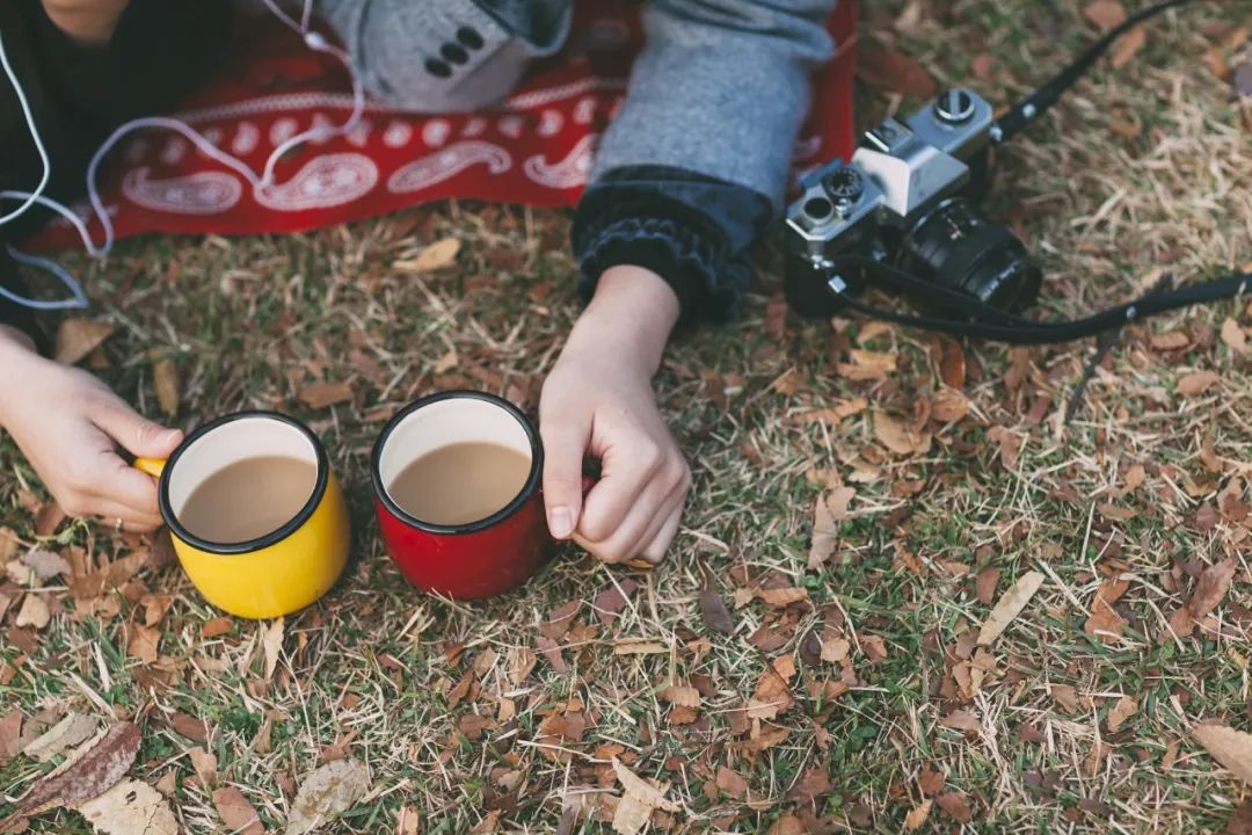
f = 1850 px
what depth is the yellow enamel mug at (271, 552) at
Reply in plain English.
I'd say 0.875 m.
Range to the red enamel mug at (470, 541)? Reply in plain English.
0.868 m from the camera.
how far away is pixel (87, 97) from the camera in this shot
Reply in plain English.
1.030 m from the camera.
